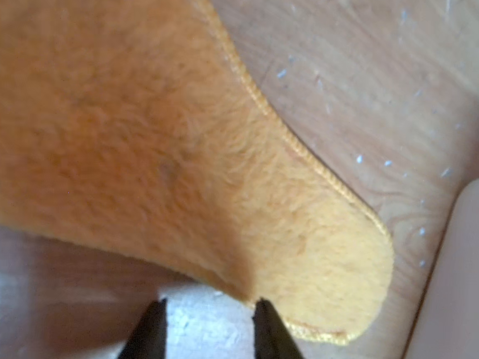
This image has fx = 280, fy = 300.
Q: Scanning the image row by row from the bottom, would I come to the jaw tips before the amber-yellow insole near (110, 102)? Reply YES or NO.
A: YES.
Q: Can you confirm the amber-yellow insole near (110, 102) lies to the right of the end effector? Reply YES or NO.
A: NO
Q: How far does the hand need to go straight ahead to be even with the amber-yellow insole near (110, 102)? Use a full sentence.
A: The gripper's remaining advance to be level with the amber-yellow insole near (110, 102) is 0.6in.
